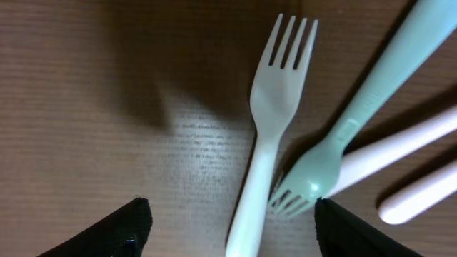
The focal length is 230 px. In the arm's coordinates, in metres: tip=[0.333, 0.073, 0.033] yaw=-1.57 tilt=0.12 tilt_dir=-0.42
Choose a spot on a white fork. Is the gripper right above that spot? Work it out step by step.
White fork: pixel (276, 90)
Where the gripper would land: (224, 159)
Error right in the image ≈ 0.027 m
Error up in the image ≈ 0.042 m
Image right, in the arm's axes = (cos(yaw), sin(yaw)) = (cos(-1.57), sin(-1.57)) = (0.001, -1.000)
Image up, in the arm's axes = (-sin(yaw), cos(yaw)) = (1.000, 0.001)
Move = error right × image right + error up × image up = 0.027 × (0.001, -1.000) + 0.042 × (1.000, 0.001) = (0.042, -0.027) m
New position = tip + move = (0.333, 0.073) + (0.042, -0.027) = (0.375, 0.046) m
Distance to move = √(0.042² + (-0.027)²) = 0.050 m
Lined up (within 0.02 m)? 0.050 ≥ 0.02, so no
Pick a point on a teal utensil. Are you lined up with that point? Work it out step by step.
Teal utensil: pixel (429, 25)
Where the gripper would land: (224, 159)
Error right in the image ≈ 0.100 m
Error up in the image ≈ 0.075 m
Image right, in the arm's axes = (cos(yaw), sin(yaw)) = (cos(-1.57), sin(-1.57)) = (0.001, -1.000)
Image up, in the arm's axes = (-sin(yaw), cos(yaw)) = (1.000, 0.001)
Move = error right × image right + error up × image up = 0.100 × (0.001, -1.000) + 0.075 × (1.000, 0.001) = (0.075, -0.100) m
New position = tip + move = (0.333, 0.073) + (0.075, -0.100) = (0.408, -0.027) m
Distance to move = √(0.075² + (-0.100)²) = 0.125 m
Lined up (within 0.02 m)? 0.125 ≥ 0.02, so no
